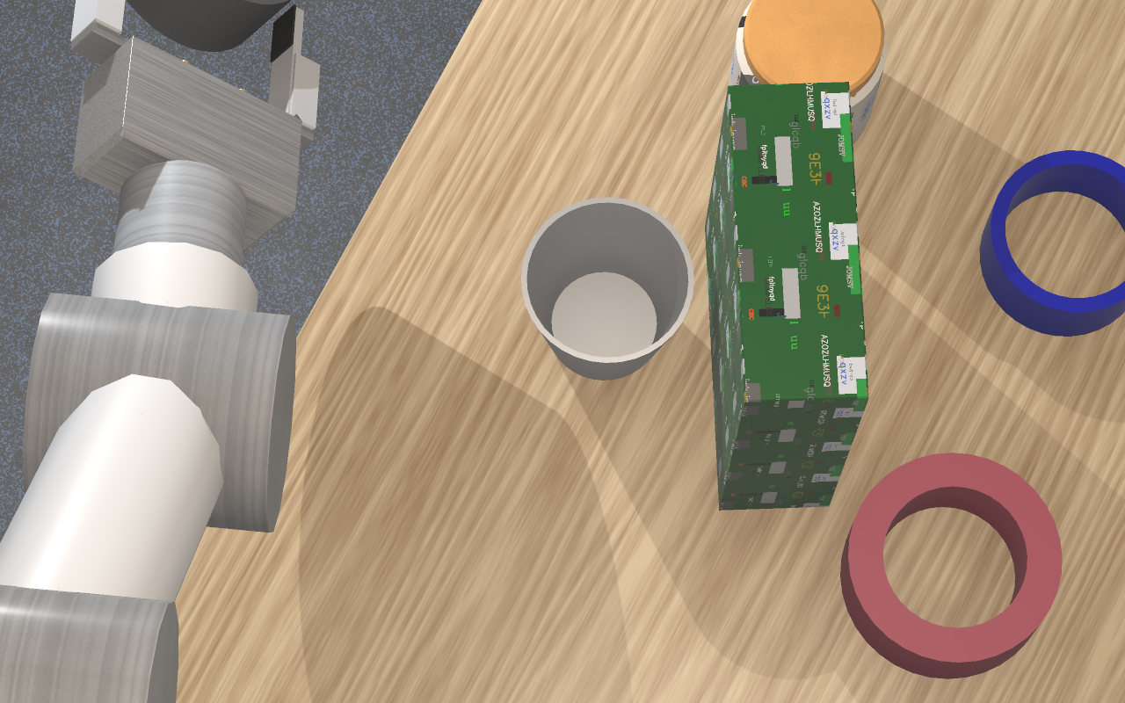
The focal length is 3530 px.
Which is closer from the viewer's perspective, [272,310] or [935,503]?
[935,503]

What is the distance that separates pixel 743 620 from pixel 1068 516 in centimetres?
18.6

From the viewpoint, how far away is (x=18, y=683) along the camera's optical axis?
54.54 inches

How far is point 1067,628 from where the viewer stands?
1.90 metres

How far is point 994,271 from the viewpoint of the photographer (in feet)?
6.30

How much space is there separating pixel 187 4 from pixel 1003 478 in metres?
0.50

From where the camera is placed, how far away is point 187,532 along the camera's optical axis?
153.5cm

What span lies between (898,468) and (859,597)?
73mm

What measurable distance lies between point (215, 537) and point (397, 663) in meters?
0.12

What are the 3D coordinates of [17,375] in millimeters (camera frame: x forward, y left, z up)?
(2799, 432, -19)

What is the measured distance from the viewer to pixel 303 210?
9.312 ft

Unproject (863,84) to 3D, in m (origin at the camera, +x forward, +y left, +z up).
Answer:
(1.877, -0.160, 0.142)

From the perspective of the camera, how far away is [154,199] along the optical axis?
1674 mm

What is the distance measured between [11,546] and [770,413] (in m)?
0.41

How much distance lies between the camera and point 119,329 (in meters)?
1.60

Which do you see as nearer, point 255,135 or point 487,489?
point 255,135

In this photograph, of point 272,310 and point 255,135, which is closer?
point 255,135

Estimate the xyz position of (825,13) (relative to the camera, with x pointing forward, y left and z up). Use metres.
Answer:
(1.879, -0.140, 0.180)

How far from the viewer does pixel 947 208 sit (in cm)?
196.2

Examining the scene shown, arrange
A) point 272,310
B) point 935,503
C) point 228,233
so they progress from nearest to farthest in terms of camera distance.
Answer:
point 228,233 → point 935,503 → point 272,310

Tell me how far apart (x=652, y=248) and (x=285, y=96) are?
0.23m

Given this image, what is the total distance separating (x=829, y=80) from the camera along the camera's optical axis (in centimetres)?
186.8

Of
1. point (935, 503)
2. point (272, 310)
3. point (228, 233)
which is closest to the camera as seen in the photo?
point (228, 233)
